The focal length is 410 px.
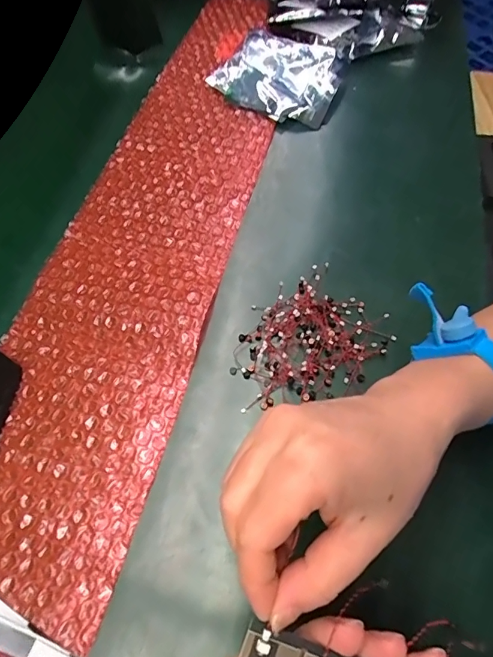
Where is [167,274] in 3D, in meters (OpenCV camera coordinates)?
(-0.061, -0.041, 0.311)

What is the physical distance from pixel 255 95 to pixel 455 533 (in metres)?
0.41

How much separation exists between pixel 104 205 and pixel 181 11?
0.917 ft

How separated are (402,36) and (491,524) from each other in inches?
18.77

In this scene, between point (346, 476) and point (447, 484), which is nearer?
point (346, 476)

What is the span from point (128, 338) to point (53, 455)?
0.09 meters

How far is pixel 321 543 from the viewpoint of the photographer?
14.2cm

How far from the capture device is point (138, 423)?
0.857 ft

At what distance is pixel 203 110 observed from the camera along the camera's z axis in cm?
40.4

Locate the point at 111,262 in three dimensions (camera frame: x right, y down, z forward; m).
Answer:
(-0.106, -0.052, 0.320)

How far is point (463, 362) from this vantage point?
0.638ft

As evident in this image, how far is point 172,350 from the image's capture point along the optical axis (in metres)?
0.28

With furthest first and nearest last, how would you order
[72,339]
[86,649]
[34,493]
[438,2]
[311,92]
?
[438,2] → [311,92] → [72,339] → [34,493] → [86,649]

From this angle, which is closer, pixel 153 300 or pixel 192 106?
pixel 153 300

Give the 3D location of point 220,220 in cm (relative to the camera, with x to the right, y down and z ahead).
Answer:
(-2.2, -9.0, 34.0)

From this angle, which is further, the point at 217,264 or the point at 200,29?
the point at 200,29

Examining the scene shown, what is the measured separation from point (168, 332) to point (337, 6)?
403 millimetres

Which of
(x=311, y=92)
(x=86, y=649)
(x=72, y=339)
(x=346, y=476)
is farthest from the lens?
(x=311, y=92)

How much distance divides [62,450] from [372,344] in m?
0.21

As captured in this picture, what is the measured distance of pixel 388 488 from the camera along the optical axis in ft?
0.45

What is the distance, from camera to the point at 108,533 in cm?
23.3

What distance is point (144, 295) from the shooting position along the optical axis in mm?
299

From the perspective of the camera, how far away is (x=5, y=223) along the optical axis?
1.183ft
